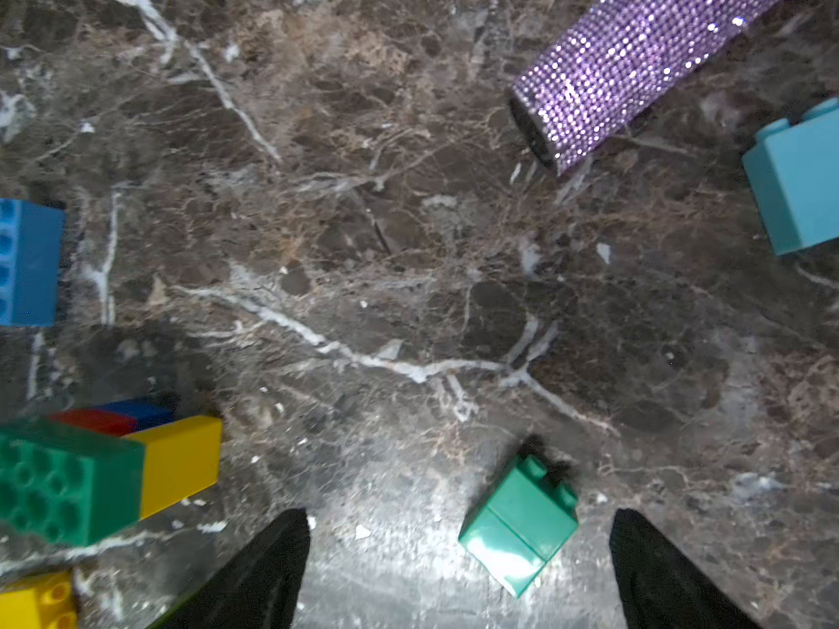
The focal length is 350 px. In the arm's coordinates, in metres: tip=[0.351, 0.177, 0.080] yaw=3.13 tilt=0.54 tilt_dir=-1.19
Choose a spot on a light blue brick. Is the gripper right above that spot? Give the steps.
Light blue brick: pixel (825, 174)
Spot straight below the gripper: (490, 449)
Offset right in the image ~ 0.117 m
Offset up in the image ~ 0.100 m
Image right, in the arm's axes = (cos(yaw), sin(yaw)) = (cos(3.13), sin(3.13)) = (-1.000, 0.012)
Image up, in the arm's axes = (-sin(yaw), cos(yaw)) = (-0.012, -1.000)
Move = offset right * image right + offset up * image up = 0.117 * (-1.000, 0.012) + 0.100 * (-0.012, -1.000) = (-0.118, -0.099) m
New position = tip + move = (0.351, 0.177) + (-0.118, -0.099) = (0.233, 0.078) m
Length of the move = sqrt((-0.118)**2 + (-0.099)**2) = 0.154 m
Lined up (within 0.02 m)? 0.154 >= 0.02, so no
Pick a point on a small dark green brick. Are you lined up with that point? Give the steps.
Small dark green brick: pixel (518, 523)
Spot straight below the gripper: (490, 449)
Offset right in the image ~ 0.013 m
Offset up in the image ~ -0.023 m
Image right, in the arm's axes = (cos(yaw), sin(yaw)) = (cos(3.13), sin(3.13)) = (-1.000, 0.012)
Image up, in the arm's axes = (-sin(yaw), cos(yaw)) = (-0.012, -1.000)
Move = offset right * image right + offset up * image up = 0.013 * (-1.000, 0.012) + (-0.023) * (-0.012, -1.000) = (-0.013, 0.023) m
New position = tip + move = (0.351, 0.177) + (-0.013, 0.023) = (0.338, 0.200) m
Length of the move = sqrt((-0.013)**2 + 0.023**2) = 0.026 m
Lined up (within 0.02 m)? 0.026 >= 0.02, so no
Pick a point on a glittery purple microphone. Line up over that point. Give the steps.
Glittery purple microphone: pixel (627, 70)
Spot straight below the gripper: (490, 449)
Offset right in the image ~ 0.050 m
Offset up in the image ~ 0.129 m
Image right, in the arm's axes = (cos(yaw), sin(yaw)) = (cos(3.13), sin(3.13)) = (-1.000, 0.012)
Image up, in the arm's axes = (-sin(yaw), cos(yaw)) = (-0.012, -1.000)
Move = offset right * image right + offset up * image up = 0.050 * (-1.000, 0.012) + 0.129 * (-0.012, -1.000) = (-0.052, -0.128) m
New position = tip + move = (0.351, 0.177) + (-0.052, -0.128) = (0.299, 0.049) m
Length of the move = sqrt((-0.052)**2 + (-0.128)**2) = 0.138 m
Lined up before moving (within 0.02 m)? 0.138 >= 0.02, so no
